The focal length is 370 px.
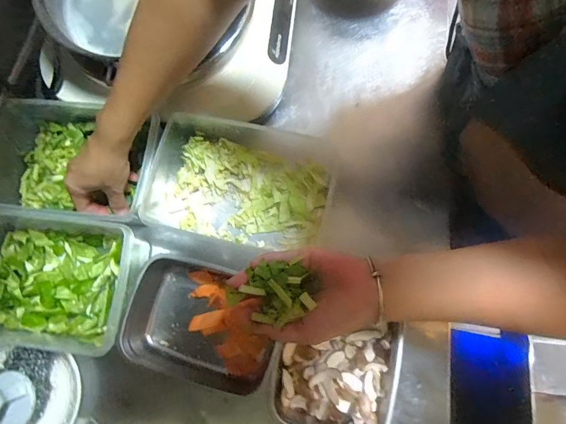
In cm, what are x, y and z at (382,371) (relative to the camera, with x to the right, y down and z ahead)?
(11.2, 17.9, 41.3)

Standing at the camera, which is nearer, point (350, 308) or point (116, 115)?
point (350, 308)

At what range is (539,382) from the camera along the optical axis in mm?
416

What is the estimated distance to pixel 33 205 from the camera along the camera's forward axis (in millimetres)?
514

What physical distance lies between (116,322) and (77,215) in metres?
0.137

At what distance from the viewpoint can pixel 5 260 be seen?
48.6cm

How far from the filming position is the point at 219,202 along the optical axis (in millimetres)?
505

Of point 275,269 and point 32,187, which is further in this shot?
point 32,187

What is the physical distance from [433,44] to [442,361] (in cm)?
42.8

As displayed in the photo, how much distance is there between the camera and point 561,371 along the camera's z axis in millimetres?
419

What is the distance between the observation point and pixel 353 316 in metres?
0.318

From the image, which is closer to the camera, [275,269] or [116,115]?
[275,269]

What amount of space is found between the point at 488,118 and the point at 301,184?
25.4cm

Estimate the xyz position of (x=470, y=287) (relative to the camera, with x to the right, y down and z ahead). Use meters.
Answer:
(0.144, 0.058, 0.283)

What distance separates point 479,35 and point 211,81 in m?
0.337

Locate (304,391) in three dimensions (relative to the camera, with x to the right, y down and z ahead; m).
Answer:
(0.025, 0.204, 0.418)

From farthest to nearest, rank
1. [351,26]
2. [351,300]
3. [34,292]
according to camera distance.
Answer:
[351,26] → [34,292] → [351,300]

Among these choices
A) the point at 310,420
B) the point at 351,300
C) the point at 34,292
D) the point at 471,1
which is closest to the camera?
the point at 471,1

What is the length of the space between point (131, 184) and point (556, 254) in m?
0.445

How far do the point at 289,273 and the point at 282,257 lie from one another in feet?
0.050

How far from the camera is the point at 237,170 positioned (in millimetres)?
511

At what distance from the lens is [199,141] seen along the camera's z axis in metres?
0.504

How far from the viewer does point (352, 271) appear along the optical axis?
1.049ft
